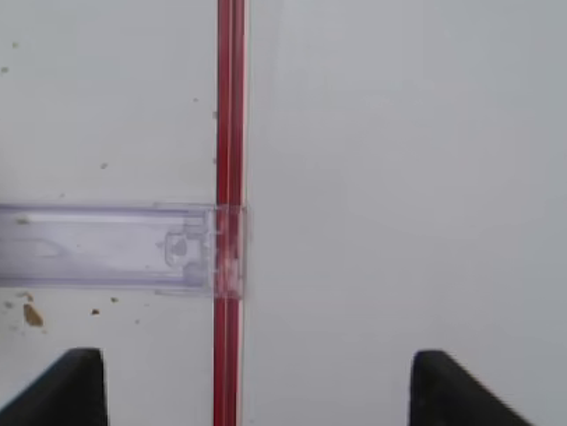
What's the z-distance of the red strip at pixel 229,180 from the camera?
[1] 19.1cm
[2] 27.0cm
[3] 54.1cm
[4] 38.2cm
[2] 27.0cm
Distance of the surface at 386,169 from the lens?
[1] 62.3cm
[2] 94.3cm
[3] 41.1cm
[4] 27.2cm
[4] 27.2cm
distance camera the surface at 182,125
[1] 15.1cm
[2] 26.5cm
[2] 26.5cm
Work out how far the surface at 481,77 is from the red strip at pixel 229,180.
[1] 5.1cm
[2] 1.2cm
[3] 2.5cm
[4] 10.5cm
[4] 10.5cm
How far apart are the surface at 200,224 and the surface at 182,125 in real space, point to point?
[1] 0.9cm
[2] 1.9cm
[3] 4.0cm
[3] 4.0cm
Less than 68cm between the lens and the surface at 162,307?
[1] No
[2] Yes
[2] Yes
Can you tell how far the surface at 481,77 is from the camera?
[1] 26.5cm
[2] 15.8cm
[1] 26.5cm
